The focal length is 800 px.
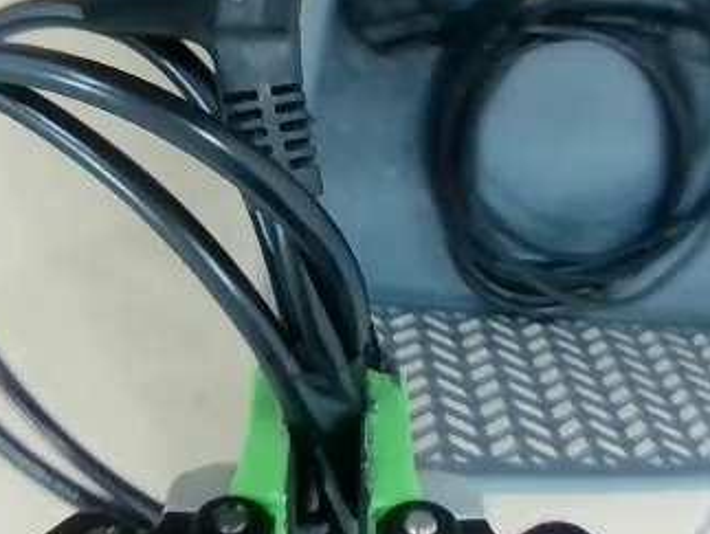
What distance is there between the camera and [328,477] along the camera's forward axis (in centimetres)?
13.8

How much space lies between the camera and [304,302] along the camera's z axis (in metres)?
0.13

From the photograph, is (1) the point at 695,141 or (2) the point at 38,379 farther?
(2) the point at 38,379

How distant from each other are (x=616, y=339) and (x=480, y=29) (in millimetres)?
192

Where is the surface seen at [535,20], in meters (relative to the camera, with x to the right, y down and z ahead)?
(0.076, -0.104, 0.323)

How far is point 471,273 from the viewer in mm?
404

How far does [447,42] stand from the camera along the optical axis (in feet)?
1.08

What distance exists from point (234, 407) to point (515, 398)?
16.8cm

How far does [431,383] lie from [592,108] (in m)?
0.15

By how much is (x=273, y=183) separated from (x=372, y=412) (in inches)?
1.64

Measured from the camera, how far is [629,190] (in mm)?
390

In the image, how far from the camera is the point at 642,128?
1.222ft

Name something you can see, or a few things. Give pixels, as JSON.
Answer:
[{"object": "coiled black cable", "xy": [69, 214]}]

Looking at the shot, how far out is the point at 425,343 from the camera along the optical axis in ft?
1.29

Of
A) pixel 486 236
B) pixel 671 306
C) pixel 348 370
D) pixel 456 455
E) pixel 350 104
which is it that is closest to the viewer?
pixel 348 370

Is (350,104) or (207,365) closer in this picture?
(350,104)

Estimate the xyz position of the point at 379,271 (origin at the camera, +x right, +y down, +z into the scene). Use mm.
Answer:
(12, 2, 406)

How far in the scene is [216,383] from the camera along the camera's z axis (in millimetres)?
443
